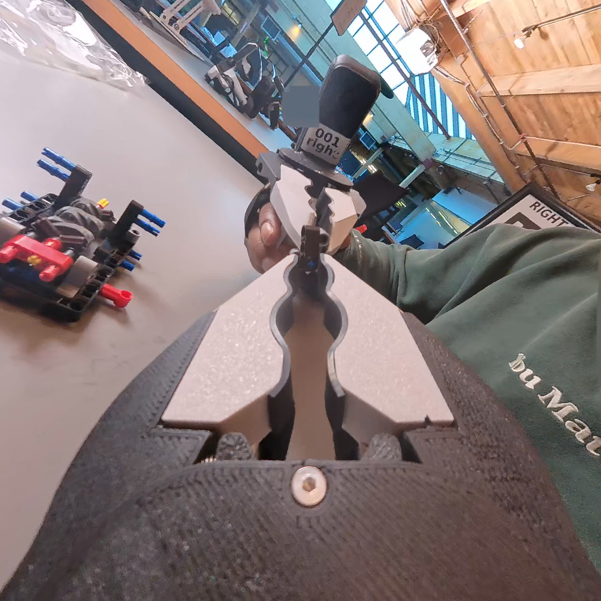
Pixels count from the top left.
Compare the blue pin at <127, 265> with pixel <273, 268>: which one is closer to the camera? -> Pixel <273, 268>
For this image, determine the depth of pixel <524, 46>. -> 3.31 metres
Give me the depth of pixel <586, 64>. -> 2.92 metres
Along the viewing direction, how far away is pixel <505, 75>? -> 3.88 metres
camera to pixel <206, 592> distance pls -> 0.04 metres
